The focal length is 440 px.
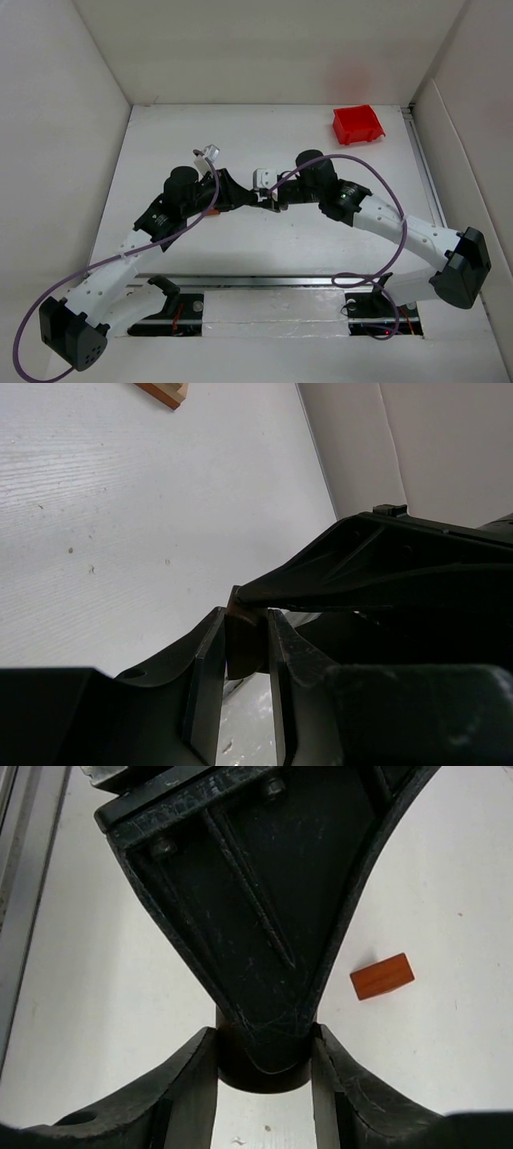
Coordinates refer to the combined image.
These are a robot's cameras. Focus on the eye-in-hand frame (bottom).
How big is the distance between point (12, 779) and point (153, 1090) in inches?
17.28

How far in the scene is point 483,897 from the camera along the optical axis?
53.3 cm

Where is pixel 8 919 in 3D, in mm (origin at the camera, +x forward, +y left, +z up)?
(384, 211, 33)

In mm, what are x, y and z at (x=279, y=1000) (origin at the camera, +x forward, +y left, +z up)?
(126, -7, -13)

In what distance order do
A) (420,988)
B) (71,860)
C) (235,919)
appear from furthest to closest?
(420,988), (71,860), (235,919)

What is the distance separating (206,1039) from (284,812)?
6.7 centimetres

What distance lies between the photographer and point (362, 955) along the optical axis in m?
0.448

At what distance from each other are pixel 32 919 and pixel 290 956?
0.332m

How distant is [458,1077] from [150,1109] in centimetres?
42.7

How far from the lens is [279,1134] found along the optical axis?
14.16 inches

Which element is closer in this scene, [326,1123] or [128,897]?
[326,1123]

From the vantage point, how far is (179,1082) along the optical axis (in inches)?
3.74

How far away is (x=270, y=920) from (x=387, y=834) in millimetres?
36

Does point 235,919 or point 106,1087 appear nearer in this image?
point 235,919

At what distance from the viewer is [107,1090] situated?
13.25 inches

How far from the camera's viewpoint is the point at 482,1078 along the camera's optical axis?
43.7cm

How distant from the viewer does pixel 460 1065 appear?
1.425ft

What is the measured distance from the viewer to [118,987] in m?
0.367

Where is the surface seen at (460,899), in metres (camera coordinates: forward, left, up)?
(0.518, -0.247, 0.071)

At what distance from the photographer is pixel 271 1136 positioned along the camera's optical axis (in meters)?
0.357

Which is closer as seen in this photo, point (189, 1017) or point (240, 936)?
point (240, 936)

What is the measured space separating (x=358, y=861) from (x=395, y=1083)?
348 mm

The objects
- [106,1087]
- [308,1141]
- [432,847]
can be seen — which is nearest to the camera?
[106,1087]
